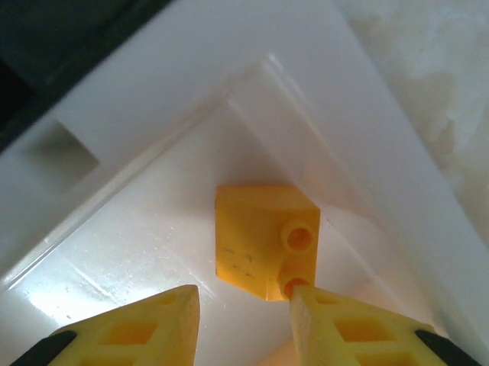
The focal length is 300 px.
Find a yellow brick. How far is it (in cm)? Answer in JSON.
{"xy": [256, 232], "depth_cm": 9.4}
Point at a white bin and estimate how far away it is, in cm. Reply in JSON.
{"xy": [153, 99], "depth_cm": 10.5}
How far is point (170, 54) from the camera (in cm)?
10.2
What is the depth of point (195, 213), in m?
0.117
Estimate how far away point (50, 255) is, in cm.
11.5
